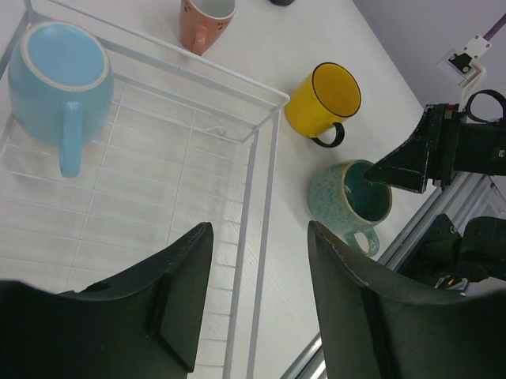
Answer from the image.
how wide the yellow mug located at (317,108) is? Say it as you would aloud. Nine centimetres.
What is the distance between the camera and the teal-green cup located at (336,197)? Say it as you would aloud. Forty-one centimetres.
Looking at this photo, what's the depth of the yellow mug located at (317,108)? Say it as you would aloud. Forty-three centimetres.
